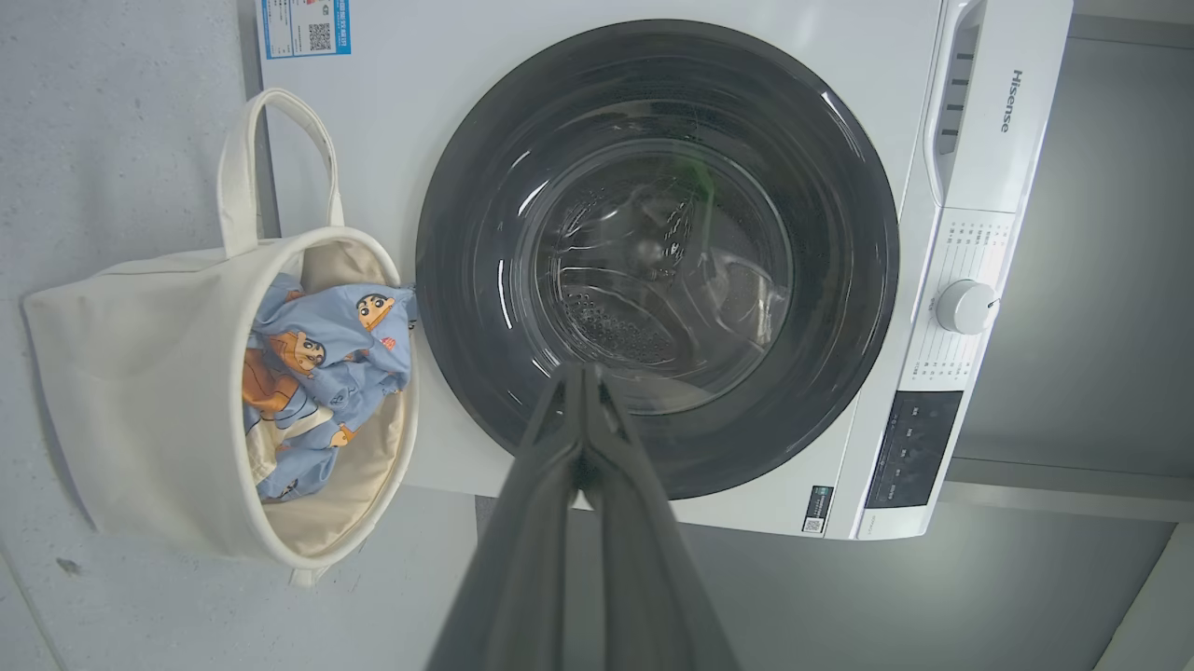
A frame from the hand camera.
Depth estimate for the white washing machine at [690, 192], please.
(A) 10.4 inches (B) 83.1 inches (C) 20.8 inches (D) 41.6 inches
C
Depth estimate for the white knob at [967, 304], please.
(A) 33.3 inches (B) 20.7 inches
B
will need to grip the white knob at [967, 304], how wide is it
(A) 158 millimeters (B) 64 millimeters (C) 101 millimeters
B
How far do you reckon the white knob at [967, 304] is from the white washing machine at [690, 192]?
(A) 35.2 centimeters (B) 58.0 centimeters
A
